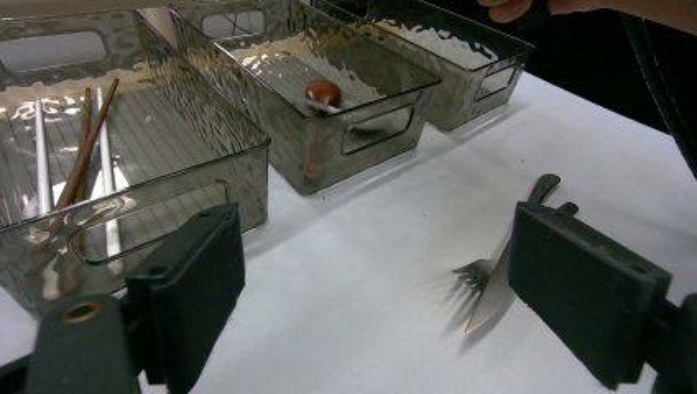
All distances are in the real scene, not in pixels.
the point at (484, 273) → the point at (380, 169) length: 0.133 m
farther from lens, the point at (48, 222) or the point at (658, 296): the point at (48, 222)
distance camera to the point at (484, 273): 0.270 m
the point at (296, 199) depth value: 0.301 m
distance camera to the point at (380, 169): 0.343 m
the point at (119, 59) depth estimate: 0.367 m
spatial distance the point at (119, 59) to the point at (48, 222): 0.273 m
